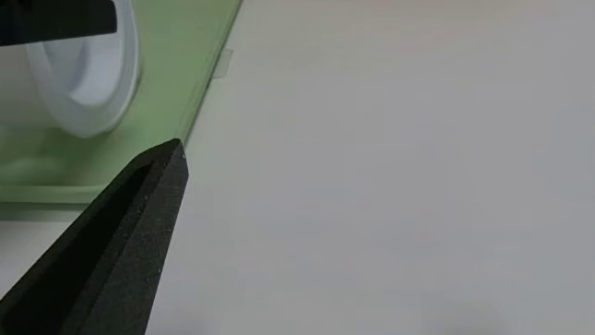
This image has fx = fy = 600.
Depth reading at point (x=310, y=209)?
26.1 centimeters from the camera.
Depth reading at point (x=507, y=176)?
26.8 centimeters from the camera.
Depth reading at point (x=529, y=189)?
26.1 centimeters from the camera.
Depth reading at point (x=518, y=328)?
20.7 centimeters from the camera.
